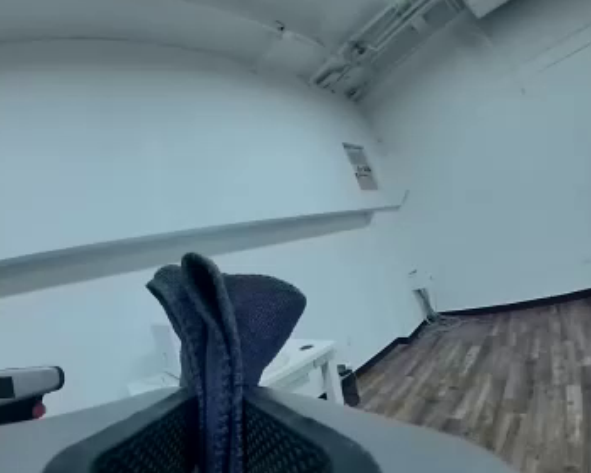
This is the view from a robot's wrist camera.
The actual distance between the spot at pixel (63,63) and the spot at pixel (337,102) is close to 2.89 m.
The camera sees the spot at pixel (366,94) at a depth of 3.39 m.
Measured from the camera, the farther of the spot at pixel (324,116) and the spot at pixel (110,194) is the spot at pixel (324,116).
Looking through the camera, the spot at pixel (402,287) is about 2.95 m away.
Of the pair the spot at pixel (63,63) and the spot at pixel (437,339), the one farther out is the spot at pixel (437,339).
The range from the camera to the spot at pixel (337,102) is 3.12 m.
